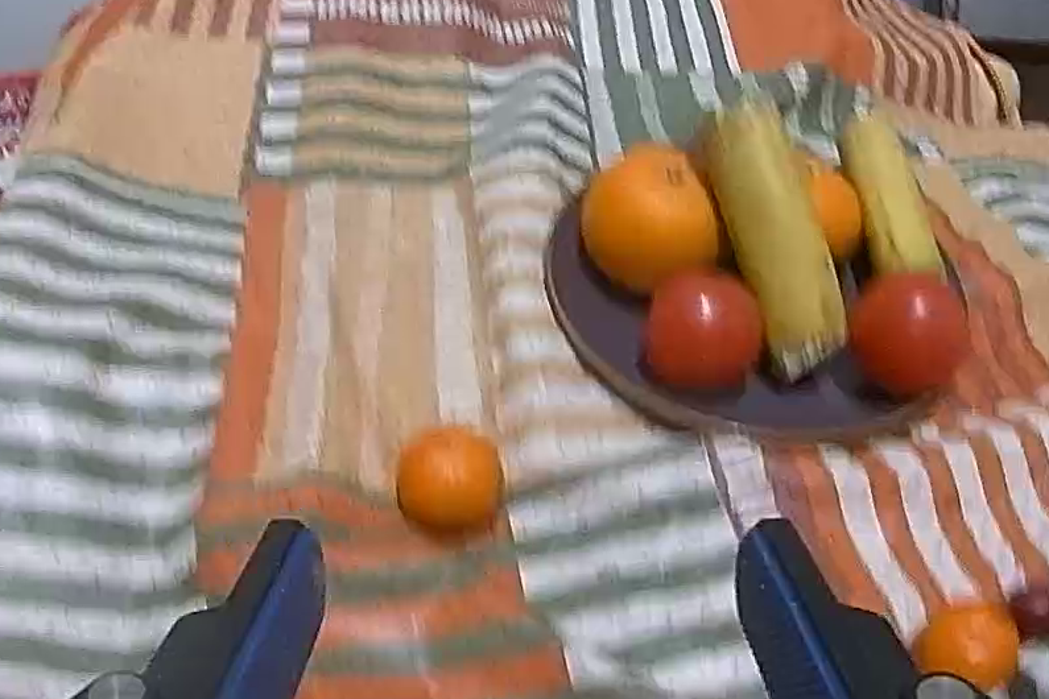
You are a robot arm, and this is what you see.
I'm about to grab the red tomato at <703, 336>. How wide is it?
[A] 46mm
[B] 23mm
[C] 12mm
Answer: [A]
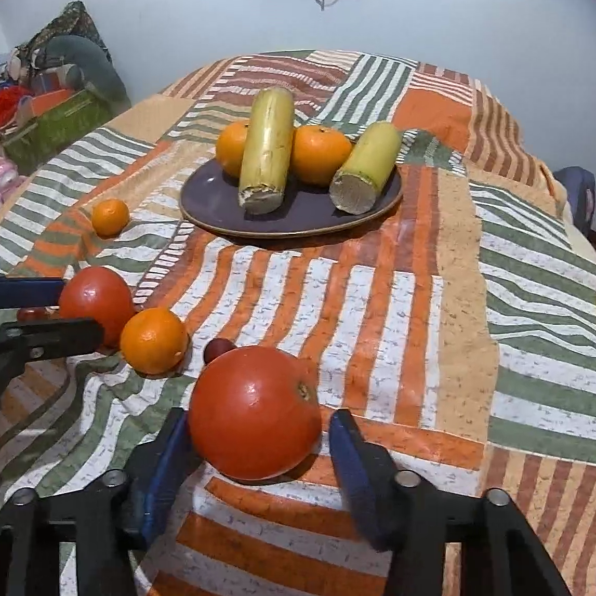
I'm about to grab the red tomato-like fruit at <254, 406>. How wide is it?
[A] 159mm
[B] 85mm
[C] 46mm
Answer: [C]
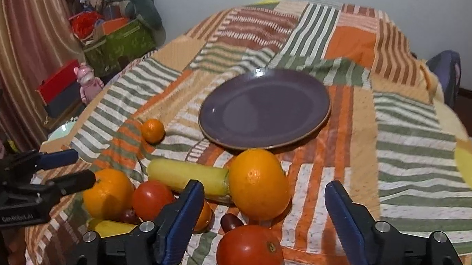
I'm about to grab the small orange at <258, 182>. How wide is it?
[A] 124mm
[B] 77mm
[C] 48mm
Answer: [C]
